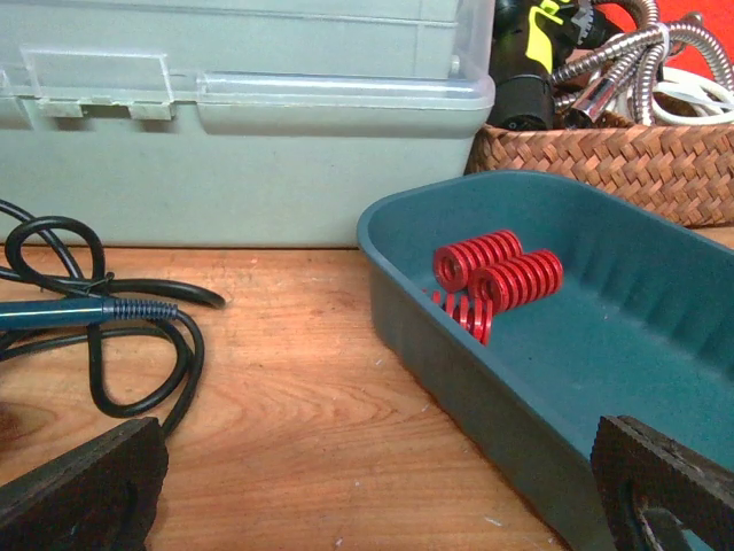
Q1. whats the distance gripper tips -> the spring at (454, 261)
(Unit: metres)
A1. 0.192 metres

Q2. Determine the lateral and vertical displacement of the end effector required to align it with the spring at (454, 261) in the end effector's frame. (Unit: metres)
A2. 0.046 metres right, then 0.036 metres down

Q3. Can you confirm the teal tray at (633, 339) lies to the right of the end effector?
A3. yes

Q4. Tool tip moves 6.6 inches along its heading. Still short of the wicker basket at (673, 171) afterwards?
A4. yes

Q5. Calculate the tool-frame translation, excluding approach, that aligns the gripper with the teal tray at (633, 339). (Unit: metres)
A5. 0.147 metres right, then 0.069 metres down

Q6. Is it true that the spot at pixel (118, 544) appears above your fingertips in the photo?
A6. no

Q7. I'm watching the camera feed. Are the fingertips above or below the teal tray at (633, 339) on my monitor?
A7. below

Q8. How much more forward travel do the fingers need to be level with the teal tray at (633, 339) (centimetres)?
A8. 14.6 centimetres

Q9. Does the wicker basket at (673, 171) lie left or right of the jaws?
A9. right

